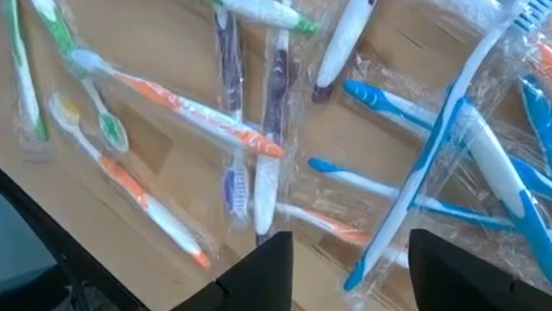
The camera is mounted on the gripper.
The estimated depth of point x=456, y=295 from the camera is 0.072 m.
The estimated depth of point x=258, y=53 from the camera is 0.243 m.
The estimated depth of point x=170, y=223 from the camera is 0.286 m.
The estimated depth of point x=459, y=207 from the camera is 0.186 m.
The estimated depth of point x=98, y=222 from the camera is 0.330 m.
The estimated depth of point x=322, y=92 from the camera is 0.223 m.
